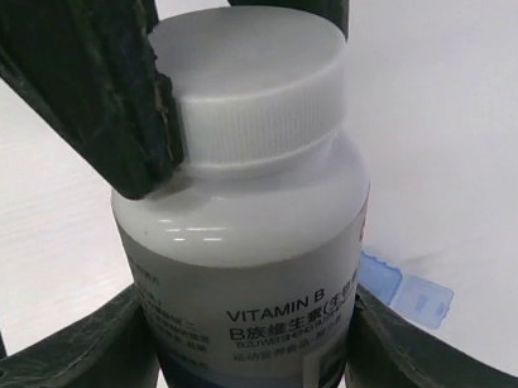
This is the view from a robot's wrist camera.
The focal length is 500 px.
- Can I get the width of the round white cap in inches?
- 1.1 inches
- Find the distance between the round white cap and the camera.
[a] 12.1 inches
[b] 3.0 inches
[c] 6.0 inches
- b
- Q: distance between the round white cap located at [254, 72] and the vial located at [243, 249]?
[a] 1.8 inches
[b] 1.1 inches
[c] 2.7 inches
- b
- How far into the scene is the vial, counting from the camera?
[a] 3.3 inches
[b] 5.1 inches
- a
